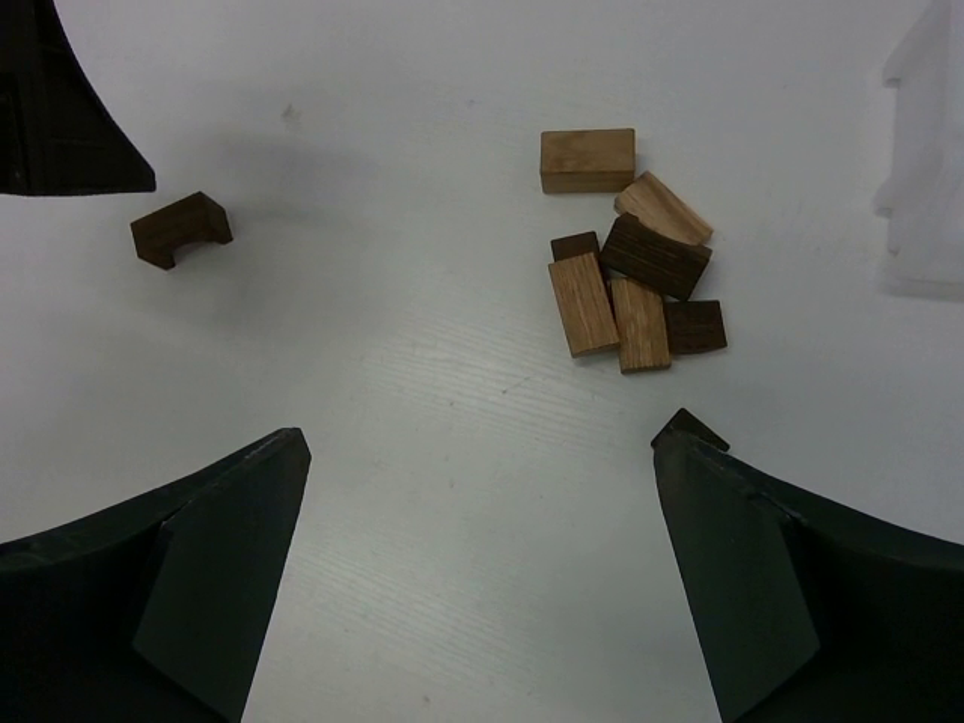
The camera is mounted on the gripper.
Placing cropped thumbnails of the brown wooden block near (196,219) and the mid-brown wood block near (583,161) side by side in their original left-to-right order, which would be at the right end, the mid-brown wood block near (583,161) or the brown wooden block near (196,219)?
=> The mid-brown wood block
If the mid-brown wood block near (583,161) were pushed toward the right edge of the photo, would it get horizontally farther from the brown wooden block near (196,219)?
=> Yes
